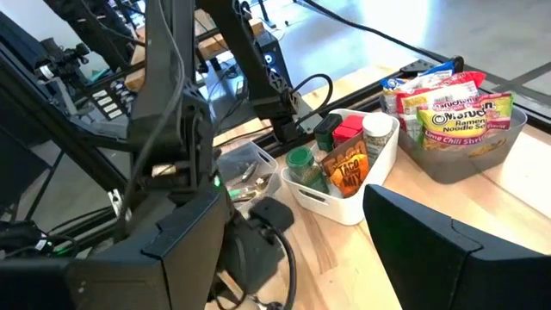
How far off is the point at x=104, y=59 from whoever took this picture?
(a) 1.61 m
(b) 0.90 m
(a)

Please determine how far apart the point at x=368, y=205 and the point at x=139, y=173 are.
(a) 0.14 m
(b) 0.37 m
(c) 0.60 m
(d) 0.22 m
(d)

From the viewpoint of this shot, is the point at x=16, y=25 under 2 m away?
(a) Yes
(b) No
(b)

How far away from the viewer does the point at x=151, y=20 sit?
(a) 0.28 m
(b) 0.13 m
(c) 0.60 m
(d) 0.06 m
(a)

